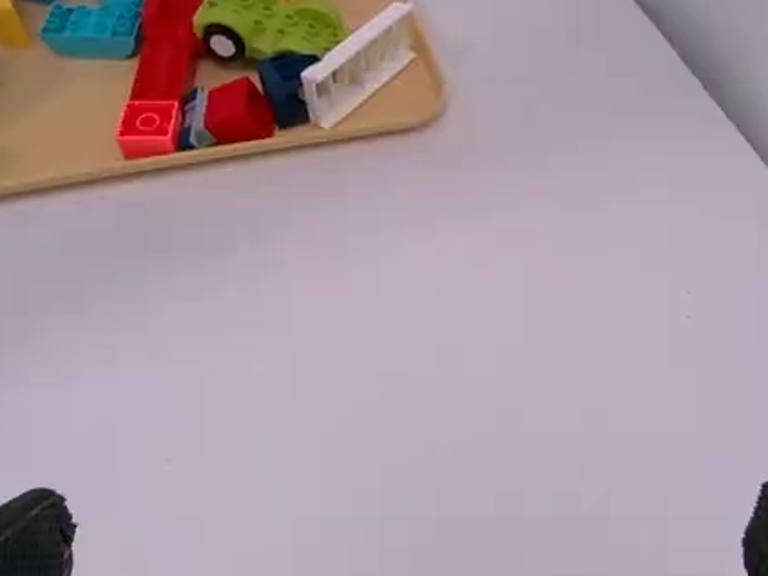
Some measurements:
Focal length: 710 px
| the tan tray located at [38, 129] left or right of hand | left |
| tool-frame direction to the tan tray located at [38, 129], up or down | down |
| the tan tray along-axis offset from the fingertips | 36.8 centimeters |
